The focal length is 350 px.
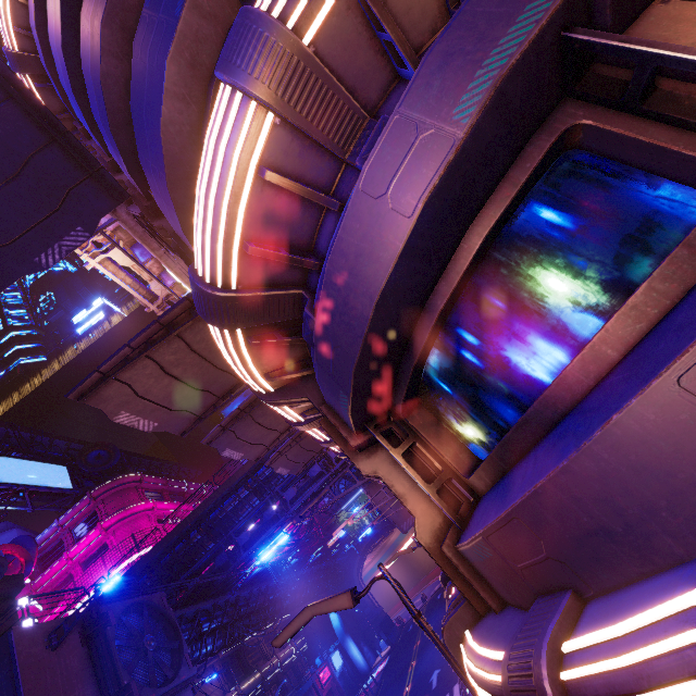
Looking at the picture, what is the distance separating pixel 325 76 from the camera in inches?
117

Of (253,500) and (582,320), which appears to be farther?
(253,500)

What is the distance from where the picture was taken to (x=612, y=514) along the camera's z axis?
1.95 meters

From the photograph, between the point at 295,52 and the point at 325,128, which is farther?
the point at 325,128

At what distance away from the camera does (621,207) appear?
239cm

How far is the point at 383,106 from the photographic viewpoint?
3.36 metres

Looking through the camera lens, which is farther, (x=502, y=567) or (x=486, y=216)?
(x=502, y=567)

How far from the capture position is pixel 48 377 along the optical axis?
78.3m

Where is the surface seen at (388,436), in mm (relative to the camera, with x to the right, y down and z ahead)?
(575, 1251, 4910)

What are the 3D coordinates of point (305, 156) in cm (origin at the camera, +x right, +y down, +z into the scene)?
(-41, -185, 335)

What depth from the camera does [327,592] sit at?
172 ft

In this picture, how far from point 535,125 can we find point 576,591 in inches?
126

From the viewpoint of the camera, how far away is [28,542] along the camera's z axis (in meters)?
37.0

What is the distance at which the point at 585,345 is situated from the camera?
236cm

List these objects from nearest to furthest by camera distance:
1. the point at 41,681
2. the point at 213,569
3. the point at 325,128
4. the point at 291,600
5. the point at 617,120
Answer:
the point at 617,120 < the point at 325,128 < the point at 41,681 < the point at 213,569 < the point at 291,600

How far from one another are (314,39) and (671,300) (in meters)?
3.27

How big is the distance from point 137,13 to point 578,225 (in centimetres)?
835

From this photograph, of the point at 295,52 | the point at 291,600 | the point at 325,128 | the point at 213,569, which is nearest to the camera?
the point at 295,52

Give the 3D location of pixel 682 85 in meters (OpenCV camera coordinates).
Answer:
(2.09, -1.64, 2.17)

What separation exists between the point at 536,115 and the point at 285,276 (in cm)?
275

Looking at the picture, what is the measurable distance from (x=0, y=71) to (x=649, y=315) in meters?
10.3

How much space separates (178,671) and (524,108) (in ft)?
75.5

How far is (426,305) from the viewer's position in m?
3.13
